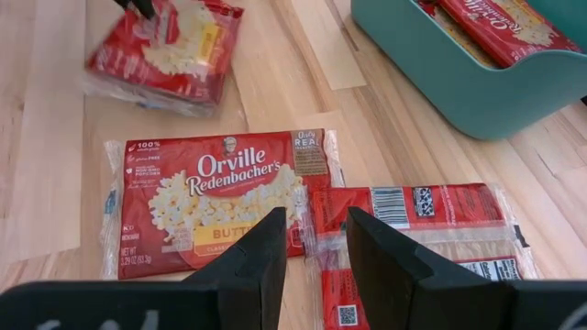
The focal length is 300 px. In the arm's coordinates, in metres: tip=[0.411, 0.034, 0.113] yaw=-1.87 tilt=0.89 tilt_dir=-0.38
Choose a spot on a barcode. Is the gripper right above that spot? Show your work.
Barcode: pixel (388, 200)
Where the gripper would land: (288, 277)
Offset right in the picture: about 0.076 m
Offset up in the picture: about 0.056 m
Picture right, in the arm's axes = (cos(yaw), sin(yaw)) = (cos(-1.87), sin(-1.87)) = (-0.295, -0.956)
Picture up, in the arm's axes = (-sin(yaw), cos(yaw)) = (0.956, -0.295)
Move = offset right * picture right + offset up * picture up = 0.076 * (-0.295, -0.956) + 0.056 * (0.956, -0.295) = (0.031, -0.089) m
New position = tip + move = (0.411, 0.034) + (0.031, -0.089) = (0.442, -0.055) m
Distance to move = sqrt(0.031^2 + (-0.089)^2) = 0.094 m
Lined up (within 0.02 m)? 0.094 >= 0.02, so no
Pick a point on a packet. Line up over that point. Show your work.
Packet: pixel (158, 65)
Where the gripper would land: (288, 277)
Offset right in the picture: about -0.118 m
Offset up in the picture: about 0.167 m
Picture right, in the arm's axes = (cos(yaw), sin(yaw)) = (cos(-1.87), sin(-1.87)) = (-0.295, -0.956)
Picture up, in the arm's axes = (-sin(yaw), cos(yaw)) = (0.956, -0.295)
Move = offset right * picture right + offset up * picture up = -0.118 * (-0.295, -0.956) + 0.167 * (0.956, -0.295) = (0.194, 0.064) m
New position = tip + move = (0.411, 0.034) + (0.194, 0.064) = (0.605, 0.098) m
Distance to move = sqrt(0.194^2 + 0.064^2) = 0.204 m
Lined up before moving (within 0.02 m)? 0.204 >= 0.02, so no
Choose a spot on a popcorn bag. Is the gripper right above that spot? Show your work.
Popcorn bag: pixel (198, 187)
Where the gripper would land: (288, 277)
Offset right in the picture: about -0.070 m
Offset up in the picture: about 0.060 m
Picture right, in the arm's axes = (cos(yaw), sin(yaw)) = (cos(-1.87), sin(-1.87)) = (-0.295, -0.956)
Picture up, in the arm's axes = (-sin(yaw), cos(yaw)) = (0.956, -0.295)
Move = offset right * picture right + offset up * picture up = -0.070 * (-0.295, -0.956) + 0.060 * (0.956, -0.295) = (0.078, 0.049) m
New position = tip + move = (0.411, 0.034) + (0.078, 0.049) = (0.489, 0.083) m
Distance to move = sqrt(0.078^2 + 0.049^2) = 0.092 m
Lined up (within 0.02 m)? 0.092 >= 0.02, so no
